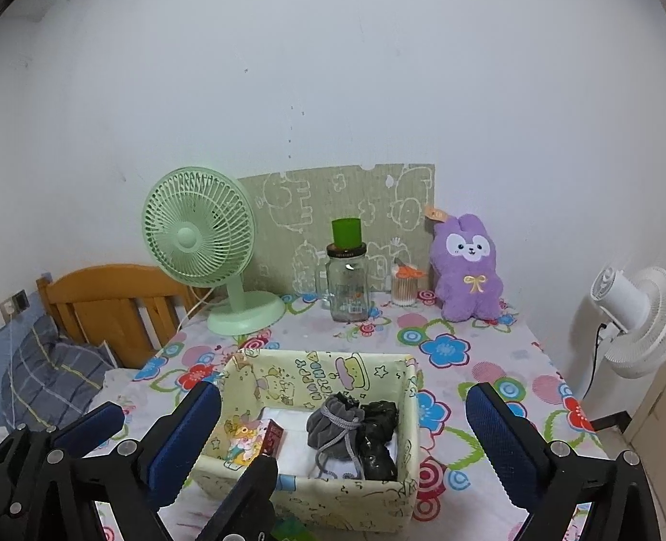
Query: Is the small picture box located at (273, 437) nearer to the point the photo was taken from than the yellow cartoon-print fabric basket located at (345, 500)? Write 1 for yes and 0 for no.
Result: 0
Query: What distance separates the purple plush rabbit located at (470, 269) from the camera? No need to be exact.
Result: Somewhere near 505 millimeters.
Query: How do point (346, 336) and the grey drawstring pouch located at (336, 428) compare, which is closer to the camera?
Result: The grey drawstring pouch located at (336, 428) is nearer.
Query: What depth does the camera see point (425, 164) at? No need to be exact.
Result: That's 571 millimeters.
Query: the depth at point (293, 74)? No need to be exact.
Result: 535 millimeters.
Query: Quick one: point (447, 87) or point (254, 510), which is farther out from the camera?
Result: Point (447, 87) lies farther out.
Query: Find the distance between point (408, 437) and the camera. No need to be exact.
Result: That's 190 millimeters.
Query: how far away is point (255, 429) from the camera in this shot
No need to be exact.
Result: Its depth is about 258 millimeters.
